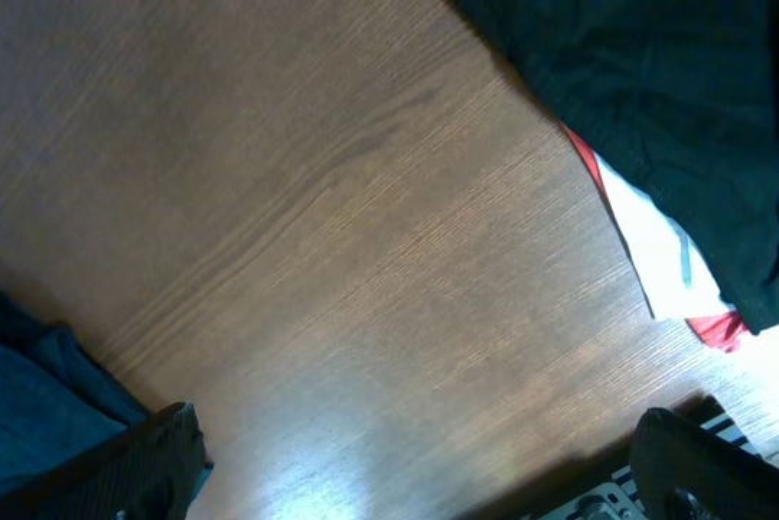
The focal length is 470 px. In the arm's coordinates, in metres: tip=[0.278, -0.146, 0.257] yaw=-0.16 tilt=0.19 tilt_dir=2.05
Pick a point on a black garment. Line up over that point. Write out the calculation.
Black garment: pixel (717, 94)
Going straight down, the gripper lands at: (460, 207)
Offset right in the picture ~ 0.160 m
Offset up in the picture ~ 0.078 m
Picture right, in the arm's axes = (cos(yaw), sin(yaw)) = (cos(-0.16), sin(-0.16)) = (0.987, -0.159)
Picture up, in the arm's axes = (-sin(yaw), cos(yaw)) = (0.159, 0.987)
Move = offset right * picture right + offset up * picture up = 0.160 * (0.987, -0.159) + 0.078 * (0.159, 0.987) = (0.170, 0.052) m
Goal = tip + move = (0.278, -0.146) + (0.170, 0.052) = (0.448, -0.094) m
Distance to move = sqrt(0.170**2 + 0.052**2) = 0.178 m
Lined up before moving (within 0.02 m)? 0.178 >= 0.02, so no
